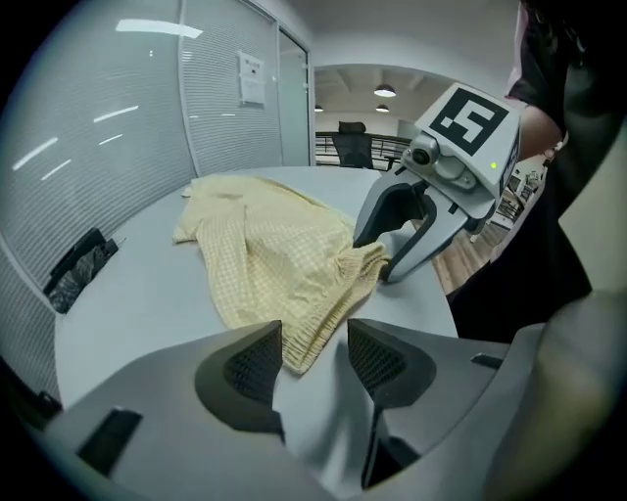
Pixel (254,347) and pixel (217,241): which of them is farther from the lens?
[a] pixel (254,347)
[b] pixel (217,241)
[b]

Give me the depth of pixel (393,211).
[a] 16.6 cm
[b] 8.7 cm
[a]

Which is further into the scene, pixel (403,169) or pixel (445,226)?
[a] pixel (445,226)
[b] pixel (403,169)
[b]

Tell me: pixel (216,325) or pixel (245,134), which is nearer the camera?
[a] pixel (245,134)
[b] pixel (216,325)
[b]

How far is pixel (217,241) away from pixel (445,226)?
[a] 17.5 cm
[b] 26.2 cm
[b]

Between pixel (393,211) and pixel (216,325), what's the distance?
[a] 22.8 cm
[b] 13.5 cm
[c] 38.6 cm
[d] 65.2 cm
[a]

How far apart, point to point, are pixel (403,169) and pixel (245,134)?
[a] 136.7 cm
[b] 71.9 cm
[a]

